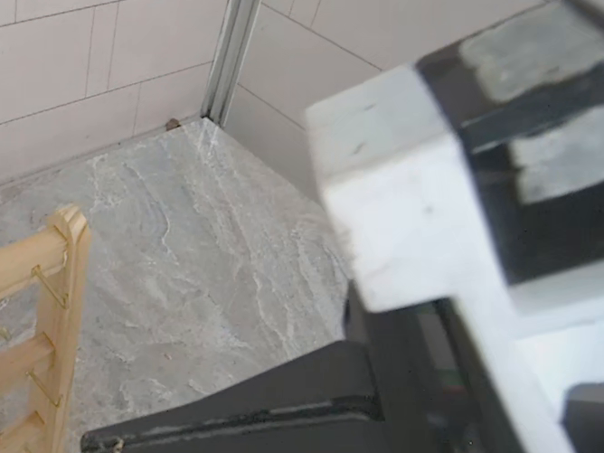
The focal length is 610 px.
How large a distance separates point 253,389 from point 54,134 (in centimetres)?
66.2

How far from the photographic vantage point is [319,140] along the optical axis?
110 mm

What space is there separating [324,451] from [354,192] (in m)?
0.065

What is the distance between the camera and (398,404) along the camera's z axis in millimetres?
148

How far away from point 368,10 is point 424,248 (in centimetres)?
72.8

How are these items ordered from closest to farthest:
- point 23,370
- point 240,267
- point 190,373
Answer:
point 23,370, point 190,373, point 240,267

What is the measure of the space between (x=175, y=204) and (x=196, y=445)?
0.632 m

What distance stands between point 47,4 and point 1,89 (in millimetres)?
104

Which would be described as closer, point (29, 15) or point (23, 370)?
point (23, 370)

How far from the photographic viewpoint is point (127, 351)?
0.590 m

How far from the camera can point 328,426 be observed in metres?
0.148

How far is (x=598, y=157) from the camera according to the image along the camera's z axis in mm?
104

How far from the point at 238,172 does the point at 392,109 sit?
29.84 inches

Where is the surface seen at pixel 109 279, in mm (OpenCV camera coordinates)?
(-207, 57, 644)

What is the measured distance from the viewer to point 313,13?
83.0cm

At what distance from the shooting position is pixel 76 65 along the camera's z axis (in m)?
0.700

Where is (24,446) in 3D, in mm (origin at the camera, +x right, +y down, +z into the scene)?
(-196, 152, 406)

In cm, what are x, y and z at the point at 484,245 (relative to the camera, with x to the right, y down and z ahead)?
(2.6, 0.3, 11.0)

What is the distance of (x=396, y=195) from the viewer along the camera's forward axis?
10.5cm

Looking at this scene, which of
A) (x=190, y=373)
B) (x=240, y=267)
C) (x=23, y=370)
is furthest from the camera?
(x=240, y=267)

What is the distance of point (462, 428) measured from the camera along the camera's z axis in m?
0.144

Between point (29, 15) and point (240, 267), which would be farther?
point (240, 267)
